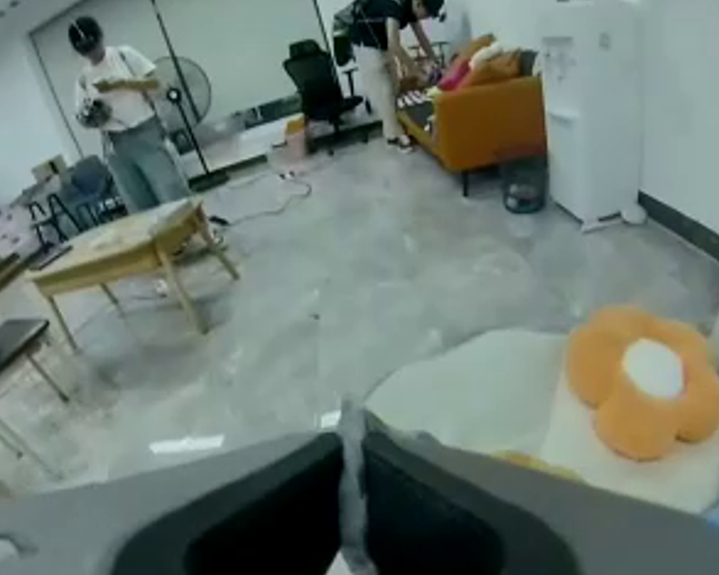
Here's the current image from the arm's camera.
Let me check the distance from the spot at pixel (519, 151) to the spot at pixel (158, 384). Give it in metres. -> 1.90 metres
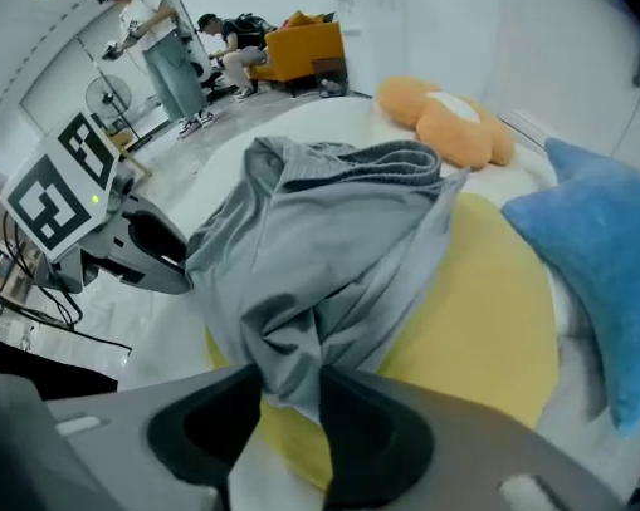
Let me check the distance from the spot at pixel (140, 283) to the spot at pixel (159, 327). Give it in metres. -> 0.08 metres
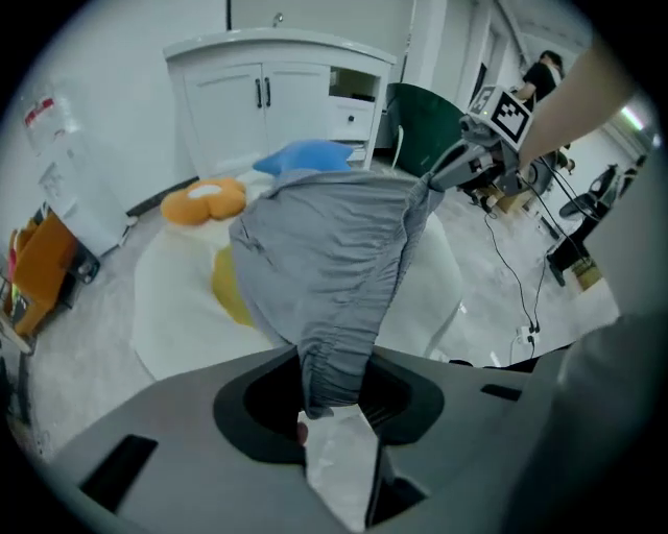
Let me check the distance from the spot at pixel (474, 283) to the spot at pixel (365, 142). Give it in metres. -> 0.99 metres
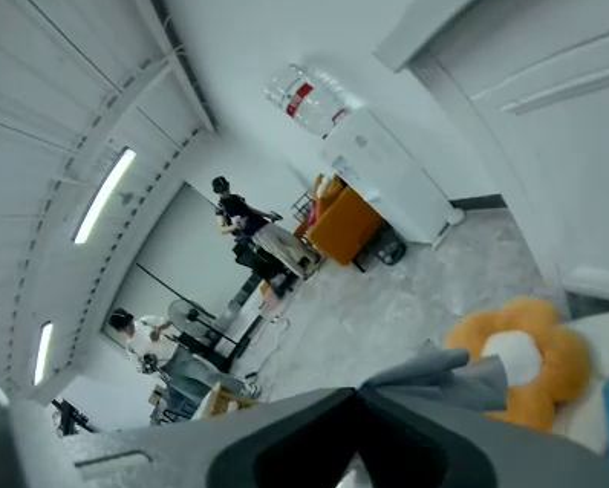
Let me check the distance from the spot at pixel (239, 109) to the spot at pixel (322, 309). Give it in metres. -> 2.25 metres
